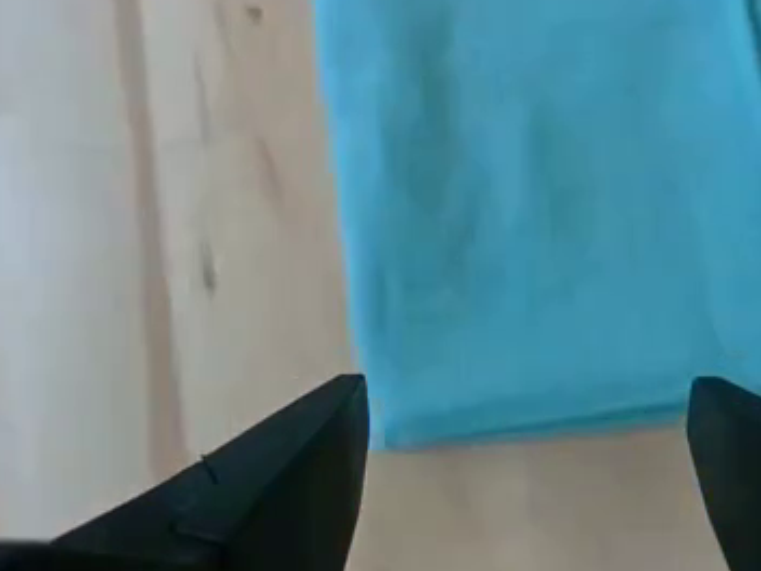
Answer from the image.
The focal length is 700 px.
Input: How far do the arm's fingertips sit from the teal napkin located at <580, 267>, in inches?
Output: around 3.4 inches
